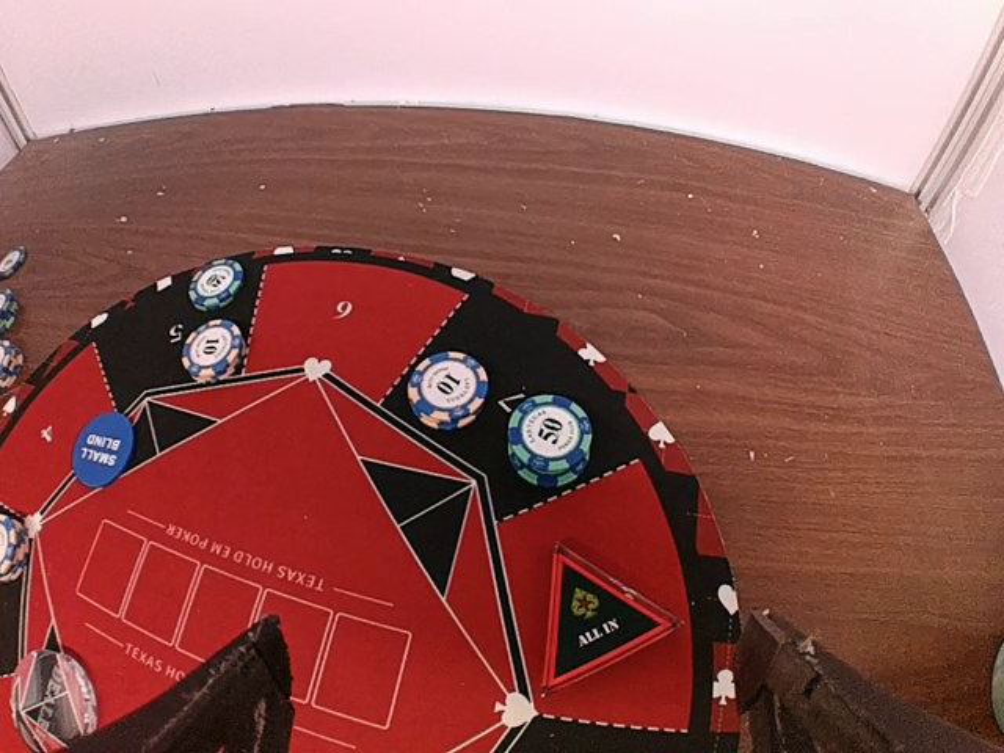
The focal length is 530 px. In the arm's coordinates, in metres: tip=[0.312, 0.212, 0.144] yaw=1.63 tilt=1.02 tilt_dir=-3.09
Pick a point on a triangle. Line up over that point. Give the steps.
Triangle: pixel (601, 620)
Where the gripper would land: (516, 679)
Offset right in the picture ≈ 0.037 m
Offset up in the picture ≈ 0.025 m
Picture right, in the arm's axes = (cos(yaw), sin(yaw)) = (cos(1.63), sin(1.63)) = (-0.059, 0.998)
Picture up, in the arm's axes = (-sin(yaw), cos(yaw)) = (-0.998, -0.059)
Move = offset right × picture right + offset up × picture up = 0.037 × (-0.059, 0.998) + 0.025 × (-0.998, -0.059) = (-0.027, 0.035) m
Goal = tip + move = (0.312, 0.212) + (-0.027, 0.035) = (0.285, 0.247) m
Distance to move = √((-0.027)² + 0.035²) = 0.044 m
Already lined up (within 0.02 m)? 0.044 ≥ 0.02, so no
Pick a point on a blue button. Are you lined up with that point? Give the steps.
Blue button: pixel (102, 451)
Where the gripper would land: (516, 679)
Offset right in the picture ≈ -0.239 m
Offset up in the picture ≈ 0.097 m
Picture right, in the arm's axes = (cos(yaw), sin(yaw)) = (cos(1.63), sin(1.63)) = (-0.059, 0.998)
Picture up, in the arm's axes = (-sin(yaw), cos(yaw)) = (-0.998, -0.059)
Move = offset right × picture right + offset up × picture up = -0.239 × (-0.059, 0.998) + 0.097 × (-0.998, -0.059) = (-0.083, -0.244) m
Goal = tip + move = (0.312, 0.212) + (-0.083, -0.244) = (0.229, -0.032) m
Distance to move = √((-0.083)² + (-0.244)²) = 0.258 m
Lined up (within 0.02 m)? 0.258 ≥ 0.02, so no
